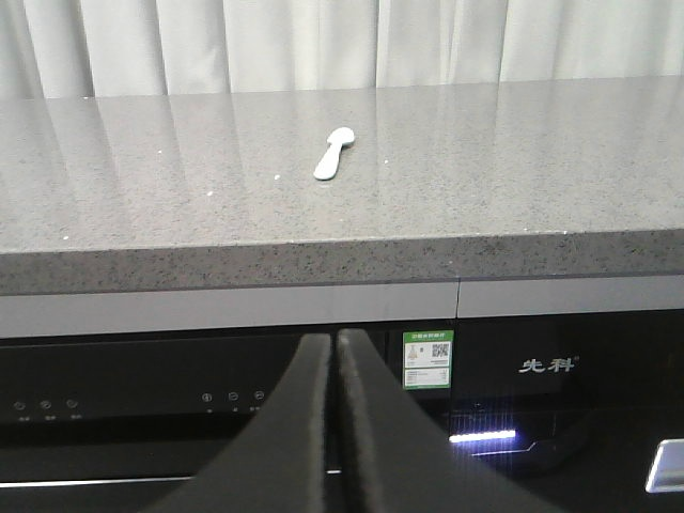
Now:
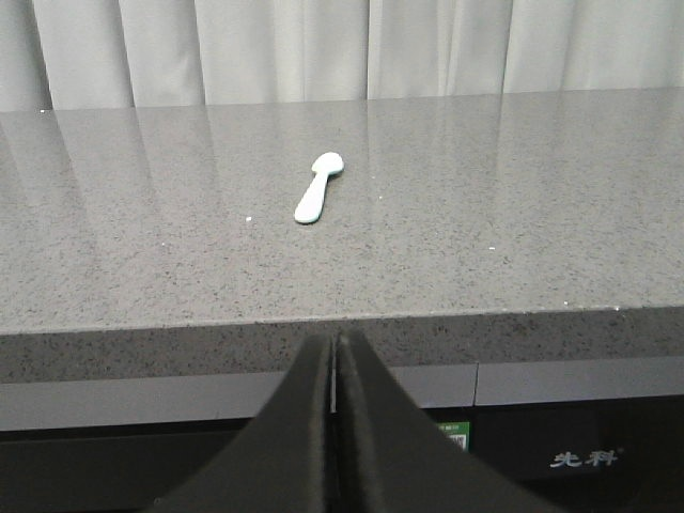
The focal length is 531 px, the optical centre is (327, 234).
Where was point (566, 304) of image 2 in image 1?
[526, 230]
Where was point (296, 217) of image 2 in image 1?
[315, 175]
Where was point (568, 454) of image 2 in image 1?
[533, 361]
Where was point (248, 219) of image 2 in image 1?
[276, 177]
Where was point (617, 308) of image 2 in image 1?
[564, 232]
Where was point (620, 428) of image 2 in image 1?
[575, 337]
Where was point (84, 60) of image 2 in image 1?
[124, 52]
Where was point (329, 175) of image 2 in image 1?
[342, 146]
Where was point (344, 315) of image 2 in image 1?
[355, 238]
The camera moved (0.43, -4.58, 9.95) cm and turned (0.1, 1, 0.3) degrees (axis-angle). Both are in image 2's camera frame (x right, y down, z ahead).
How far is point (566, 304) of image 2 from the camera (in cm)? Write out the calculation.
Match in image 1: (526, 230)
Lens distortion: small
With the camera's turn undone = (526, 230) rotated by (-0.1, -1, -0.3) degrees = (515, 230)
Parallax in y = 230 - 304 = -74 px
Pixels from centre = 230 - 234 = -4 px
Depth = (focal length × move down - pixels from centre × move ahead) / parallax = (531 × (-4.58) - (-4) × 9.95) / (-74) = (-2431.98 - (-39.8)) / (-74) = -2392.18 / (-74) = 32.3 cm
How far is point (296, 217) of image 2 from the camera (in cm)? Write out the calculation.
Match in image 1: (315, 175)
Lens distortion: small
With the camera's turn undone = (315, 175) rotated by (-0.1, -1, -0.3) degrees = (305, 176)
Parallax in y = 176 - 217 = -41 px
Pixels from centre = 176 - 234 = -58 px
Depth = (focal length × move down - pixels from centre × move ahead) / parallax = (531 × (-4.58) - (-58) × 9.95) / (-41) = (-2431.98 - (-577.1)) / (-41) = -1854.88 / (-41) = 45.2 cm
